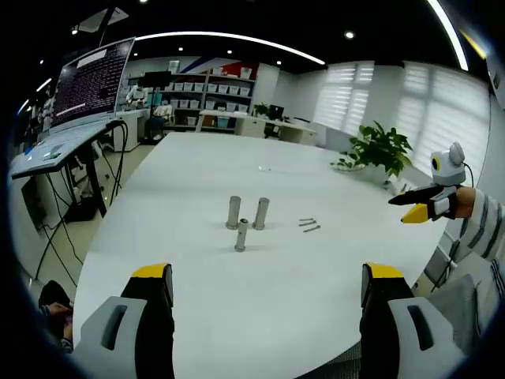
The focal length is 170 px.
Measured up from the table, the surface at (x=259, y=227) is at 0.0 cm.
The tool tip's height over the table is 11.2 cm.
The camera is 22.2 cm above the table.
